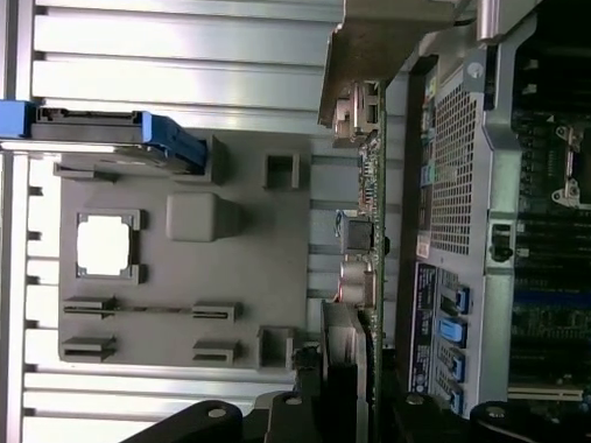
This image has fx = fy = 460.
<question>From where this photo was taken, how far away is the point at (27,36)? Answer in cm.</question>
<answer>42.1</answer>
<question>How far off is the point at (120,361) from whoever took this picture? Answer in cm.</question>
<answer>41.2</answer>
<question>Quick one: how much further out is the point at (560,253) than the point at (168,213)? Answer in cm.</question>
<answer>11.3</answer>
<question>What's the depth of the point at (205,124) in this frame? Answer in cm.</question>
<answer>41.6</answer>
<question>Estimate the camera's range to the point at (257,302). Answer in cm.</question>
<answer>40.9</answer>
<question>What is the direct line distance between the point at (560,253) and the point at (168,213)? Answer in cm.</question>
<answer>32.5</answer>
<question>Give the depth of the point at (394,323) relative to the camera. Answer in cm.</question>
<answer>40.6</answer>
